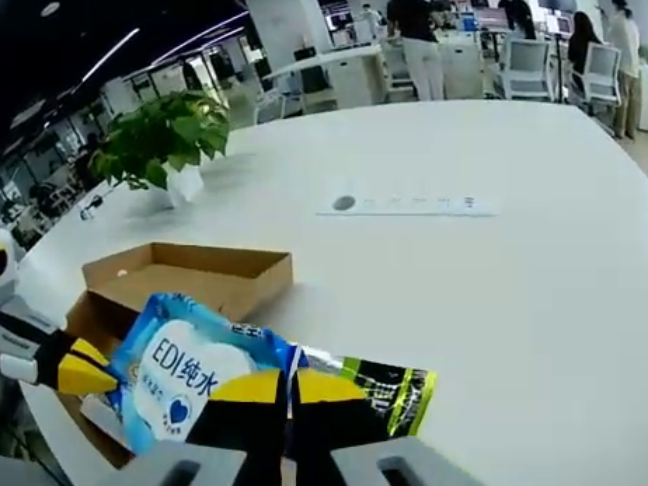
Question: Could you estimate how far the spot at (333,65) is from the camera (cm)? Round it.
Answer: 266 cm.

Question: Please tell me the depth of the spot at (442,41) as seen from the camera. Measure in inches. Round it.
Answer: 85 in.

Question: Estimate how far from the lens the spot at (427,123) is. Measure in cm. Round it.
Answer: 69 cm.

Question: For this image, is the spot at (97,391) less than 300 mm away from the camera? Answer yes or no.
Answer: Yes.

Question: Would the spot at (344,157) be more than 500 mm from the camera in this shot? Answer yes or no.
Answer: Yes.

